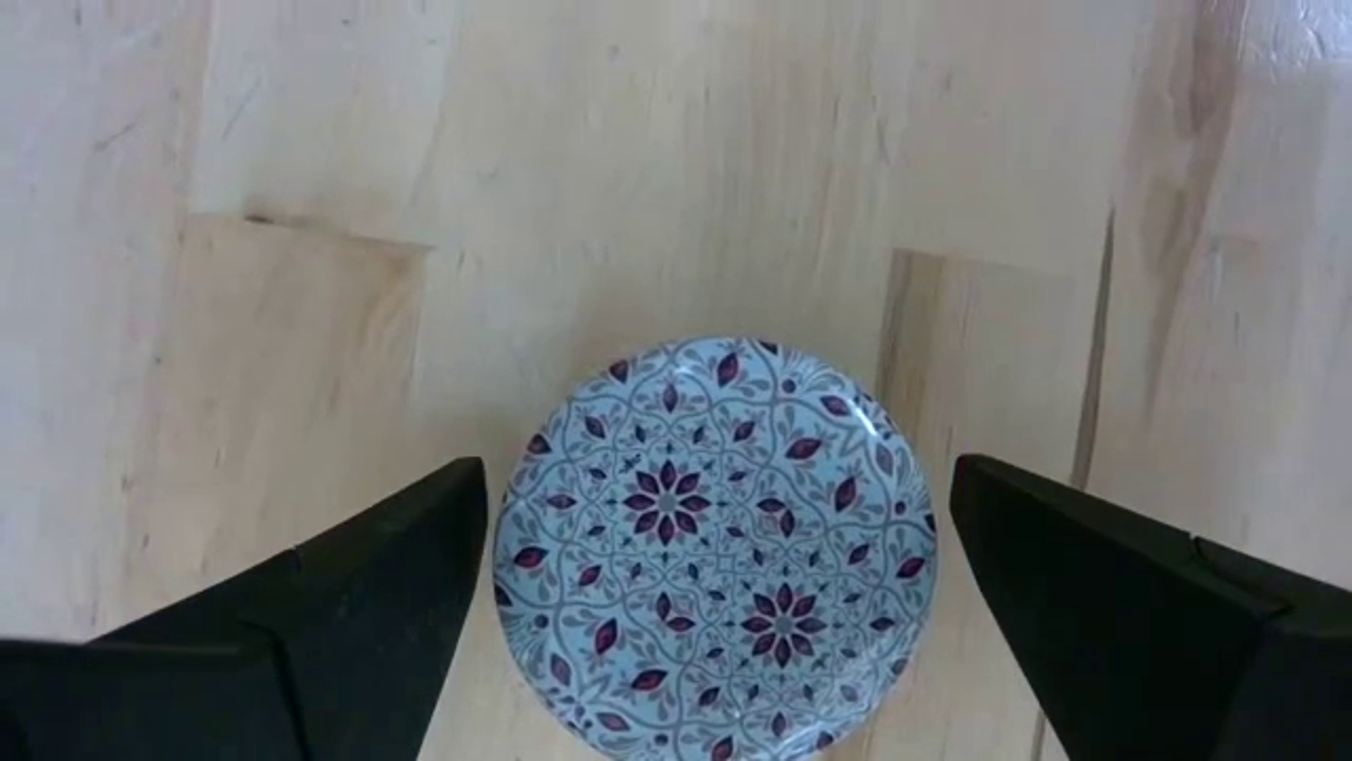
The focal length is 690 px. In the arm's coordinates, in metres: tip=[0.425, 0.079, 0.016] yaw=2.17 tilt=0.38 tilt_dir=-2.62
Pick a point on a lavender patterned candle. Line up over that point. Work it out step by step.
Lavender patterned candle: at (719, 537)
Going straight down, the gripper lands at: (737, 494)
Offset right in the image ~ -0.004 m
Offset up in the image ~ -0.003 m
Image right, in the arm's axes = (cos(yaw), sin(yaw)) = (cos(2.17), sin(2.17)) = (-0.564, 0.826)
Image up, in the arm's axes = (-sin(yaw), cos(yaw)) = (-0.826, -0.564)
Move = offset right * image right + offset up * image up = -0.004 * (-0.564, 0.826) + (-0.003) * (-0.826, -0.564) = (0.005, -0.002) m
Target = tip + move = (0.425, 0.079) + (0.005, -0.002) = (0.430, 0.077) m
Length of the move = sqrt(0.005**2 + (-0.002)**2) = 0.005 m
Lined up to begin with (within 0.02 m)? 0.005 < 0.02, so yes
